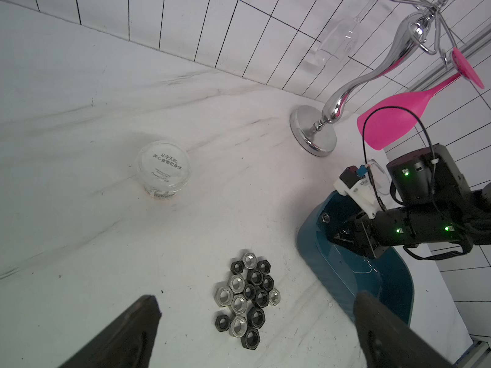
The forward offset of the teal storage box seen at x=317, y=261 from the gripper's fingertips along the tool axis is 19.8 cm.
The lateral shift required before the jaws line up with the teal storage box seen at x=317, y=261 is 11.6 cm to the right.
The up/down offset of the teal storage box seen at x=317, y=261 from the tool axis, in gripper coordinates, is 18.1 cm down.
